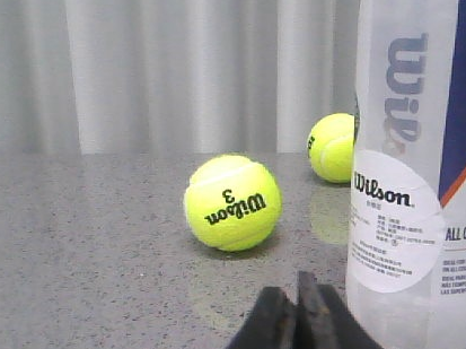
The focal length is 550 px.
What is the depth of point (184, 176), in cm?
57.5
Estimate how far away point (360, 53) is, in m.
0.250
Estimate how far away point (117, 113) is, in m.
0.647
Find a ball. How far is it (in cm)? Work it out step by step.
Position in the image: (231, 199)
Edge pixels: (184, 203), (281, 203)
Apparent size = 281 - 184 = 97 px
Actual size ~ 6.7 cm
Depth = focal length * actual size / apparent size = 550 * 6.7 / 97 = 38.0 cm
